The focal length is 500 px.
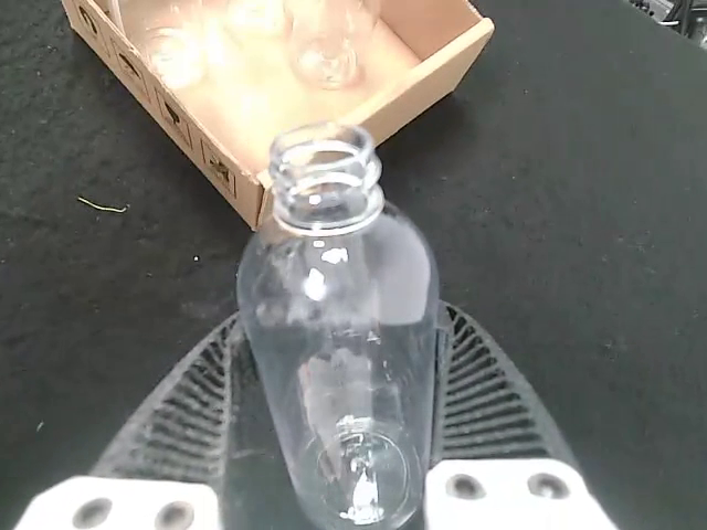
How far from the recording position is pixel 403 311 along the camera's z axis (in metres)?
0.108

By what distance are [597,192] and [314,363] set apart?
9.69 inches

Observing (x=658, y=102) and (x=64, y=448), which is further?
(x=658, y=102)

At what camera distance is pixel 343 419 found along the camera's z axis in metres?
0.114

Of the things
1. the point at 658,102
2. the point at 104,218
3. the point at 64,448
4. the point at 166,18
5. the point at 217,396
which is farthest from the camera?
the point at 658,102

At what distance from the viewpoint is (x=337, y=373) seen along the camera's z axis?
0.110m

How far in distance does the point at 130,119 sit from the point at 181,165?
0.035m

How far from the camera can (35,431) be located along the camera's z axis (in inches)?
8.02

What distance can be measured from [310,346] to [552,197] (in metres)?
0.224

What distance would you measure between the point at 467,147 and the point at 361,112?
3.68 inches

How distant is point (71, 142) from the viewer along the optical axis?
0.802 ft

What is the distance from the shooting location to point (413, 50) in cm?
29.7

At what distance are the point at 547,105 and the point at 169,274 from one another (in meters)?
0.240

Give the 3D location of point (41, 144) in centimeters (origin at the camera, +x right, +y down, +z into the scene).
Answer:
(-14.7, -5.6, 24.2)

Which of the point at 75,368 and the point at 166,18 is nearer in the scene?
the point at 75,368

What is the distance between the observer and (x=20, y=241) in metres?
0.226

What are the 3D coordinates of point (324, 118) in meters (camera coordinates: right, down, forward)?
(-0.013, -0.077, 0.273)

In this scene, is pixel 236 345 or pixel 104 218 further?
pixel 104 218

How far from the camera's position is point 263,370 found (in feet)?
0.378

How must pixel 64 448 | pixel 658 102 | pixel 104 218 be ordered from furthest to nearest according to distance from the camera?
pixel 658 102 > pixel 104 218 > pixel 64 448

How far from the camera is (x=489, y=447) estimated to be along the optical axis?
3.36 inches

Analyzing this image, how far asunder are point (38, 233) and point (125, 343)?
0.215 feet

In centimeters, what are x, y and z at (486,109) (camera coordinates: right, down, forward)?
(8.2, -8.9, 29.7)
